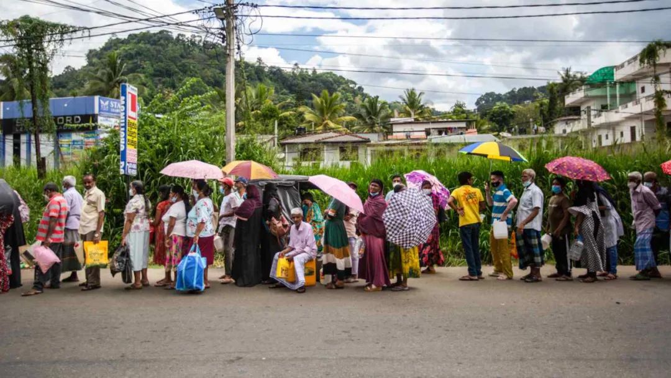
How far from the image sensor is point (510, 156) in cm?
1039

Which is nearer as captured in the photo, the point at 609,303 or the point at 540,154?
the point at 609,303

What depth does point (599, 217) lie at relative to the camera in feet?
31.7

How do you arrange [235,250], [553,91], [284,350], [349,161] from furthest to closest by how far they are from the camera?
[553,91] > [349,161] > [235,250] > [284,350]

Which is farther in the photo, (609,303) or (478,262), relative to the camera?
(478,262)

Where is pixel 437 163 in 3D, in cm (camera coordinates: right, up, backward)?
(262, 66, -1515)

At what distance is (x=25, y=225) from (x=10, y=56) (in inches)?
324

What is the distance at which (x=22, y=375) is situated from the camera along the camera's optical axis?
509 centimetres

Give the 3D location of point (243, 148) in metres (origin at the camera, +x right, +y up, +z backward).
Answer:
(-2.80, 1.23, -17.83)

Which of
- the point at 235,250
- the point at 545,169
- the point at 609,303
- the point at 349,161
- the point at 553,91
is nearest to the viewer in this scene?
the point at 609,303

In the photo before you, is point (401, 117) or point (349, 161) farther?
point (401, 117)

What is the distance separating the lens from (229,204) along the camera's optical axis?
10.5 meters

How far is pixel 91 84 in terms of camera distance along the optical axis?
48.1m

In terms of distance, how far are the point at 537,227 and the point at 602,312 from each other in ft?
7.65

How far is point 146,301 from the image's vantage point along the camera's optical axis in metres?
8.48

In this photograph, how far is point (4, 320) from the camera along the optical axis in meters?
7.22

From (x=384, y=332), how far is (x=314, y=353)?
111 cm

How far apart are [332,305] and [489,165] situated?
7666mm

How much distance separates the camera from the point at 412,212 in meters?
8.91

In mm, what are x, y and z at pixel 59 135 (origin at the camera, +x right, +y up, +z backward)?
(-19295, 3720, -41188)

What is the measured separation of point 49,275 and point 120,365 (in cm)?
481

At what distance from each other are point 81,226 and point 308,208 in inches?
149

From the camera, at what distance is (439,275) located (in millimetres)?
11203
